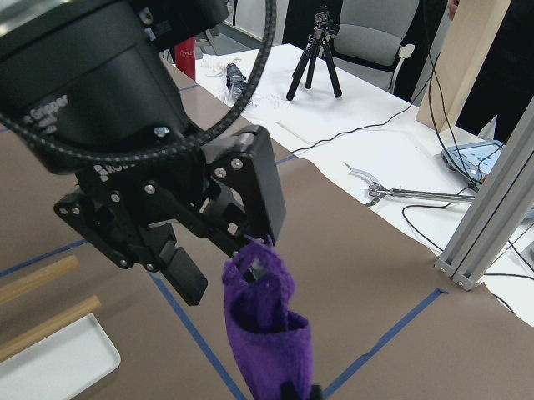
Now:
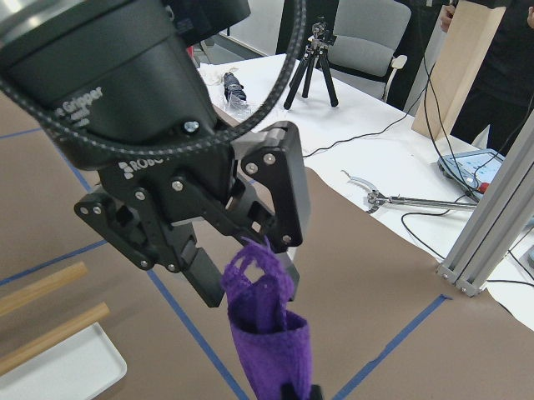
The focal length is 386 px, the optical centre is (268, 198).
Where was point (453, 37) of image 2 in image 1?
[458, 26]
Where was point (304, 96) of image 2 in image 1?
[307, 86]
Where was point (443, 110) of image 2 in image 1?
[448, 101]
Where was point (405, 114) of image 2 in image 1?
[409, 105]
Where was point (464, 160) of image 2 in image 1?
[468, 151]
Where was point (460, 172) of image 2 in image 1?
[463, 164]
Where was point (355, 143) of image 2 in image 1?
[357, 135]
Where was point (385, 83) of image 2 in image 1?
[392, 73]
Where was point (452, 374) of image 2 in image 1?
[446, 368]
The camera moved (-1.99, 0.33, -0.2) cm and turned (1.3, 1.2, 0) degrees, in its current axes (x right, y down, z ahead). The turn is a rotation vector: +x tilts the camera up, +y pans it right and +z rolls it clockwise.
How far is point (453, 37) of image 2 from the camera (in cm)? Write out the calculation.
In image 1: (458, 26)
Lens distortion: small
With the camera's turn undone = (458, 26) rotated by (-1.3, -1.2, 0) degrees = (446, 38)
Shift in x = 446 - 453 = -7 px, too small to triangulate
Depth ≈ 108.6 cm
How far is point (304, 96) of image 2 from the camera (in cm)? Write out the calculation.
In image 1: (307, 86)
Lens distortion: small
With the camera's turn undone = (307, 86) rotated by (-1.3, -1.2, 0) degrees = (299, 96)
Shift in x = 299 - 304 = -5 px, too small to triangulate
Depth ≈ 135.8 cm
